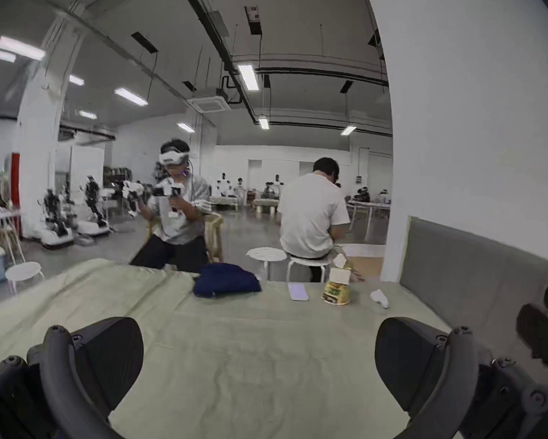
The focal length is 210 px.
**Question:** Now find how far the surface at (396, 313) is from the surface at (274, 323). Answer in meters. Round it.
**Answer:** Around 0.53m, point to point.

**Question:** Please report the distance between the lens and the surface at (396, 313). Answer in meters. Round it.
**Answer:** Somewhere near 0.72m.

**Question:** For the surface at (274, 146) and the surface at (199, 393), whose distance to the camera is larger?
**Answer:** The surface at (274, 146) is the farther one.

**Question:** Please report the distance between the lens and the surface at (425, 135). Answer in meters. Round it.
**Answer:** I'd estimate 0.96m.

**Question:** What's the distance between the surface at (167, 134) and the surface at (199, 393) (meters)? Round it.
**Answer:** approx 10.11m

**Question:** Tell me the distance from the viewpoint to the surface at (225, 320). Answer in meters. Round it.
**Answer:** 0.67m, roughly.

